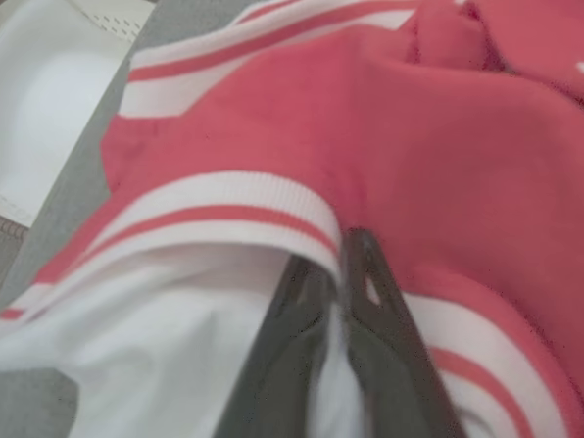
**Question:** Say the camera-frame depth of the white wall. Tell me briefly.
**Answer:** I don't see a white wall.

